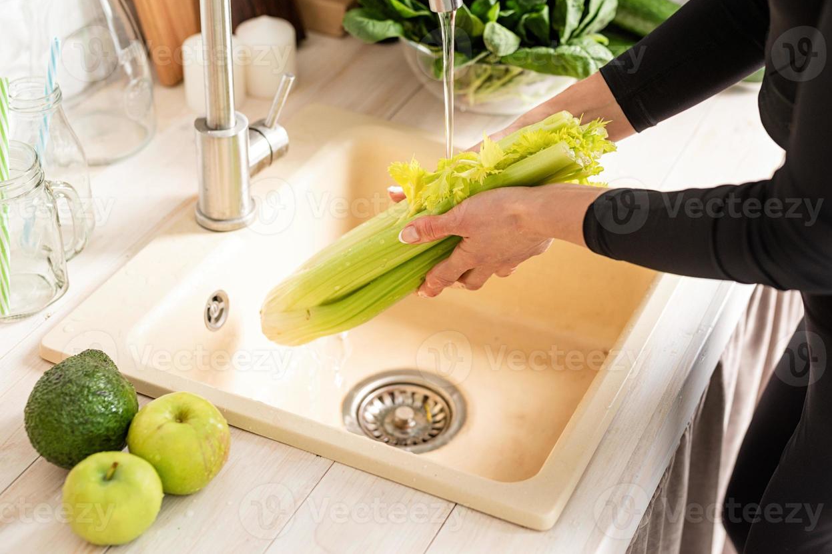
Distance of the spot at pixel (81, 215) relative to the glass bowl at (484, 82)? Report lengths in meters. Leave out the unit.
0.45
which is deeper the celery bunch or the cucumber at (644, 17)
cucumber
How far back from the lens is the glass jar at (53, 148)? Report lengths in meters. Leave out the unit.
1.42
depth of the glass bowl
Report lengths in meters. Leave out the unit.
1.59
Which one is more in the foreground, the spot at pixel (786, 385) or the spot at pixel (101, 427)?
spot at pixel (101, 427)
